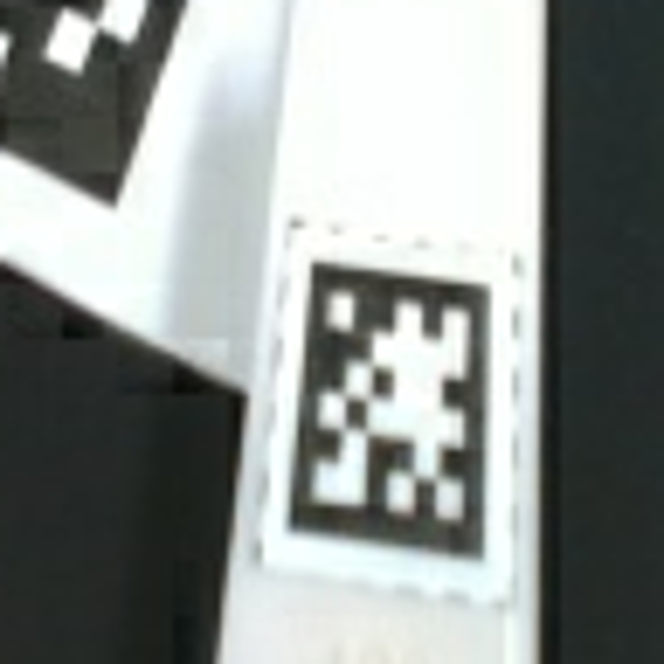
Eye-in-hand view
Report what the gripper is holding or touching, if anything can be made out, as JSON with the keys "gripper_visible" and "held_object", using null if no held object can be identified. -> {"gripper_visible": "unclear", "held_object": null}
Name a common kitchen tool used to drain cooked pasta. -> A colander
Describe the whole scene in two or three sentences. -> A blurry close-up shows a white strip-like surface carrying a black-and-white square-patterned marker with a dashed outline around it. Part of a larger, similar marker on a white surface is cut off at the top left. The areas to the lower left and along the right side are very dark.
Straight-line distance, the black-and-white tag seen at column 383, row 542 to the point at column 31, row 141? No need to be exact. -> 8 cm
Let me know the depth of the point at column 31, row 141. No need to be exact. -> 17 cm
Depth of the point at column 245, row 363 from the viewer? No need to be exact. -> 15 cm
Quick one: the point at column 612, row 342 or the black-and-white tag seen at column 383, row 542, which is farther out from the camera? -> the point at column 612, row 342
